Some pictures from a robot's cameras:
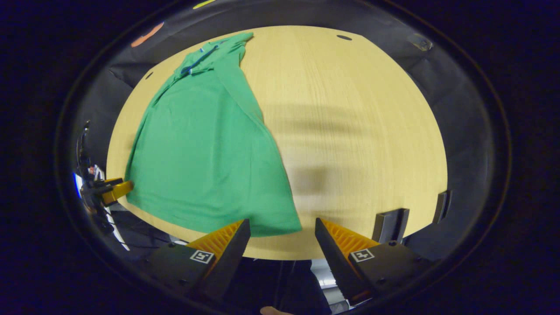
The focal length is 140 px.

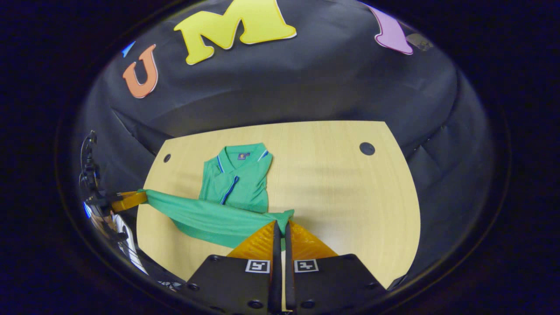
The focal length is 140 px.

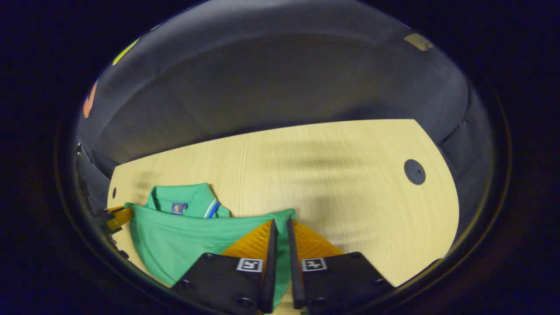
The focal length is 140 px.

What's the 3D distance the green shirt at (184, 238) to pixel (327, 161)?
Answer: Roughly 0.256 metres
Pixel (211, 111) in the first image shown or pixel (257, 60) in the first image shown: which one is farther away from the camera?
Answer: Pixel (257, 60) in the first image shown
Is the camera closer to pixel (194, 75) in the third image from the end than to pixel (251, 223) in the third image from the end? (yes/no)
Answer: No
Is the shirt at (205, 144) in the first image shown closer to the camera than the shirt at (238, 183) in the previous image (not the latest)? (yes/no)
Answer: Yes
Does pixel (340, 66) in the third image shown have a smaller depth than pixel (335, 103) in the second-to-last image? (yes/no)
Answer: Yes
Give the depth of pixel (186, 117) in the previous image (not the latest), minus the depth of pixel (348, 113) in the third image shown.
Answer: 0.238 metres
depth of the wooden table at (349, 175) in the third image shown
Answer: Roughly 0.180 metres
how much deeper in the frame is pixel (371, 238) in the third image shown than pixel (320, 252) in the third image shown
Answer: Roughly 0.041 metres
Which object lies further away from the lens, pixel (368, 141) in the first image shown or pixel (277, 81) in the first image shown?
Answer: Pixel (277, 81) in the first image shown
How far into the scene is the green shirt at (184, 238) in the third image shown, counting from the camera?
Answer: Roughly 0.136 metres
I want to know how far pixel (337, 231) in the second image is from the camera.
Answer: Roughly 0.268 metres
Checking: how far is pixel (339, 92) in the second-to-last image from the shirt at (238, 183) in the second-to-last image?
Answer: Roughly 0.450 metres
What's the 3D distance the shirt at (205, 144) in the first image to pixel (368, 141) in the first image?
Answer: Roughly 0.224 metres
